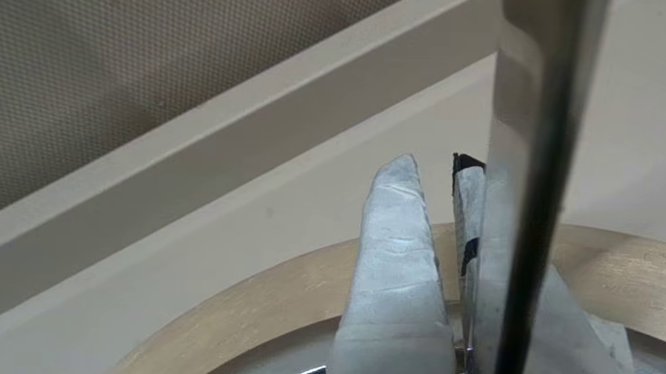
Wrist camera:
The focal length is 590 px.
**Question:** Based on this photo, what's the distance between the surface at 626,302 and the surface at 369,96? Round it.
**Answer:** 4 inches

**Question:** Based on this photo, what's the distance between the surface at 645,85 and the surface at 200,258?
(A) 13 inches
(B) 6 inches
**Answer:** (B)

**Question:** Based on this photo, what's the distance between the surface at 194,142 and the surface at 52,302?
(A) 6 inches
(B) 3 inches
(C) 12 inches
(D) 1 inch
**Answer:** (B)

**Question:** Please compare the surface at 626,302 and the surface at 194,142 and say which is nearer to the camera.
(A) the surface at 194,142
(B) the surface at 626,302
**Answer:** (B)

